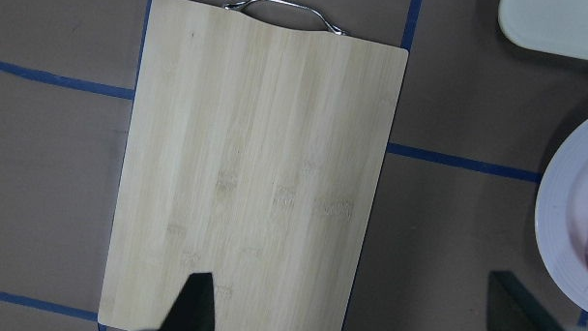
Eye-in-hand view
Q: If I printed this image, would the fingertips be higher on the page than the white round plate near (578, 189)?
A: no
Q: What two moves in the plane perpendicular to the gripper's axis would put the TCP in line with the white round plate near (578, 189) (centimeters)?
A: right 24 cm, then down 3 cm
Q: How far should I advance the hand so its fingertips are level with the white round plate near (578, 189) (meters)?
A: approximately 0.26 m
